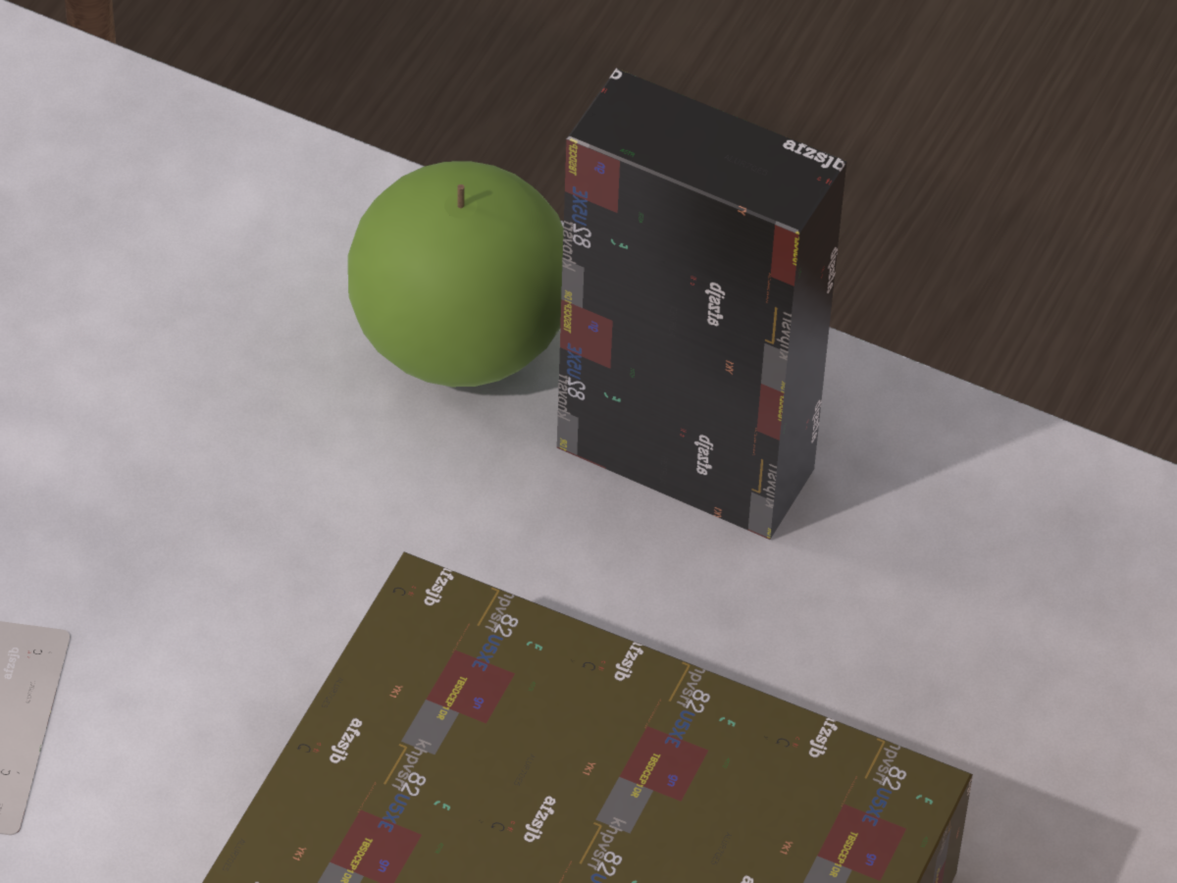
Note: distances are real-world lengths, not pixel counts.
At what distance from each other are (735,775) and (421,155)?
4.840 ft

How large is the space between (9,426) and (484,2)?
1398mm

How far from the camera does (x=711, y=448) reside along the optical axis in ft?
5.229

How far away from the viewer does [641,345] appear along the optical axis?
5.150 feet

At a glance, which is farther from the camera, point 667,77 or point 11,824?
point 667,77

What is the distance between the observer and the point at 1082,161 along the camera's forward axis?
292.9 cm

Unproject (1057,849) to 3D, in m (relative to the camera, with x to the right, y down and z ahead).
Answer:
(0.160, 0.139, 1.541)

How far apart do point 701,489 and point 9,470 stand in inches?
9.83

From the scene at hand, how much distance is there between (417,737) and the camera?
148.7cm

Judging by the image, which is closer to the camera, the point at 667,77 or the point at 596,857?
the point at 596,857

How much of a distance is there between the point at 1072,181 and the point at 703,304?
141.5 centimetres

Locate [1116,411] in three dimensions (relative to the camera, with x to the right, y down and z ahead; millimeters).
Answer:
(328, -19, 2804)

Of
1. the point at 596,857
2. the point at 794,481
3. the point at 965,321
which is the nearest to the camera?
the point at 596,857

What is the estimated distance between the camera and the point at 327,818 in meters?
1.467

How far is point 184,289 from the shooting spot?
1682 millimetres

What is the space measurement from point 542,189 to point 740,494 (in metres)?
1.312

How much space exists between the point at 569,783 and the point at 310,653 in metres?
0.144

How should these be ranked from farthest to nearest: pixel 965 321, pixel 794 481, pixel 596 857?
pixel 965 321, pixel 794 481, pixel 596 857

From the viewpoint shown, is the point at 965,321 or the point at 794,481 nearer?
the point at 794,481

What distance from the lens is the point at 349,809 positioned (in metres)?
1.469

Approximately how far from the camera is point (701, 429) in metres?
1.588

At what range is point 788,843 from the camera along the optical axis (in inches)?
57.70

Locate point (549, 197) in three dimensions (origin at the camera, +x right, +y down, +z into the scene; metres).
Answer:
(-0.025, -0.156, 2.899)
